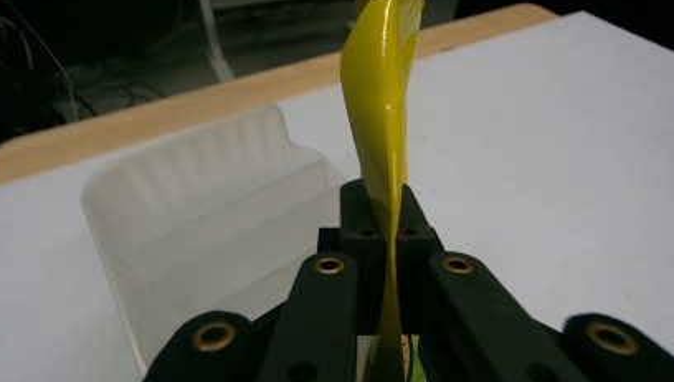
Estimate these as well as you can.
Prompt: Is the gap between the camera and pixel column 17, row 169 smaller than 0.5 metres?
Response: Yes

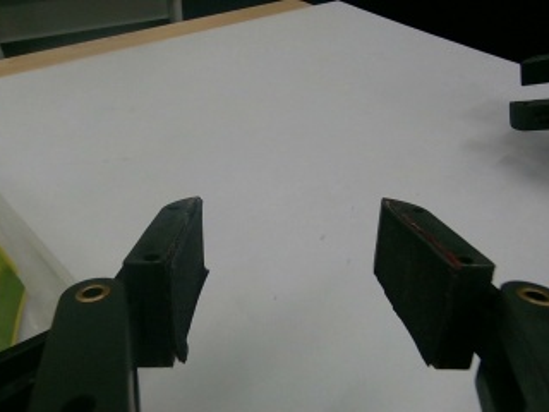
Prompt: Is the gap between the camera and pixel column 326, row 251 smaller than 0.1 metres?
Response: No

